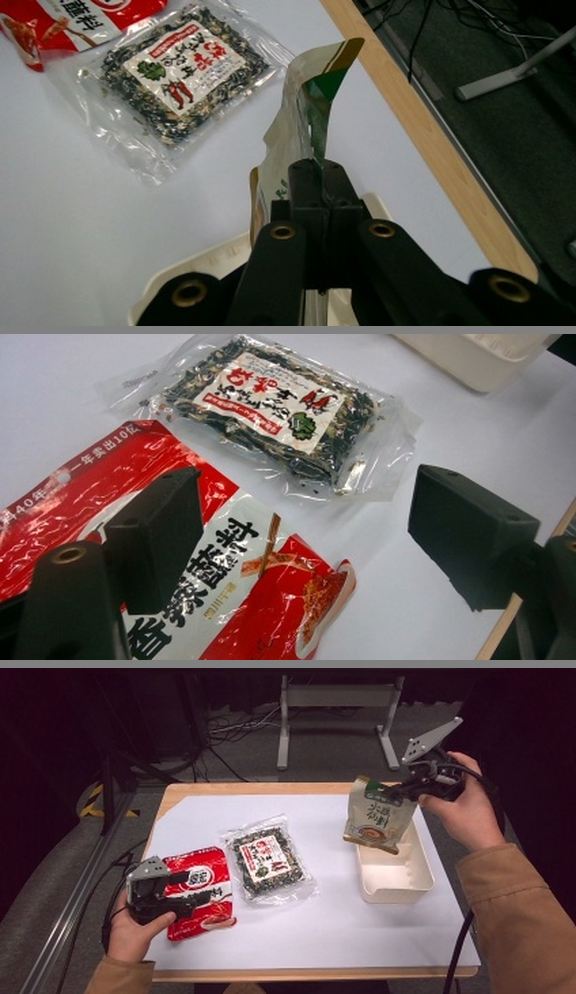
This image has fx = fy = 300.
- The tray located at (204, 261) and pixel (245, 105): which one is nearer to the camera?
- the tray located at (204, 261)
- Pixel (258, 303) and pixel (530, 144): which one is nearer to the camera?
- pixel (258, 303)
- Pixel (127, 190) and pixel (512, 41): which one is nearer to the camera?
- pixel (127, 190)
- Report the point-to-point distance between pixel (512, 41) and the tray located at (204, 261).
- around 1.995 m
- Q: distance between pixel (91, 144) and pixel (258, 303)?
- around 0.369 m
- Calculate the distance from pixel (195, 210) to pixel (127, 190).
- around 0.079 m
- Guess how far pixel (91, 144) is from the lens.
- around 0.341 m
